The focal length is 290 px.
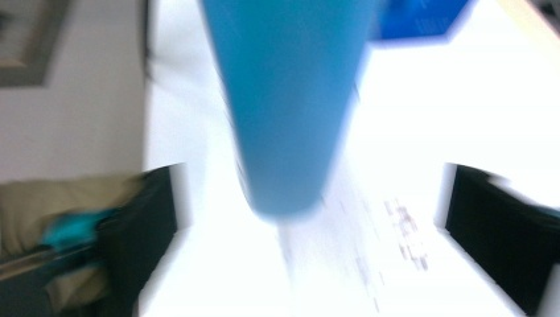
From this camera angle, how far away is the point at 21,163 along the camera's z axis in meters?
1.012

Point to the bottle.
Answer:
(291, 99)

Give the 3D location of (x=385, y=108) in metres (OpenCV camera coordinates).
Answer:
(0.126, -0.059, 0.341)

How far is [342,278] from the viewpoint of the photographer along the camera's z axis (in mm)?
245

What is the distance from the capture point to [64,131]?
1083mm

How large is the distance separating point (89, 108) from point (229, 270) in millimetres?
1183

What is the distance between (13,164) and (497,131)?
1373 millimetres

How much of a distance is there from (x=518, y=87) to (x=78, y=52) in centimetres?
157.9

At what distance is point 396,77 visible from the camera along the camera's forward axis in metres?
0.369

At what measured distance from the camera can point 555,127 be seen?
339 mm

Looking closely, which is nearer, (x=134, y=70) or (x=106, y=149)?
(x=106, y=149)

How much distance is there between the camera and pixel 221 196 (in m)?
0.278

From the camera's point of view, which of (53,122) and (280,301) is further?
(53,122)

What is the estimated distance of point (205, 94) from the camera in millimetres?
340

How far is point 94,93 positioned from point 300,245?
4.130 ft

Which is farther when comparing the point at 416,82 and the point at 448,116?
the point at 416,82

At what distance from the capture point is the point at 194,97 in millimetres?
337

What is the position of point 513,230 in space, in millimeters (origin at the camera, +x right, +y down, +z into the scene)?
(53, 16, 64)
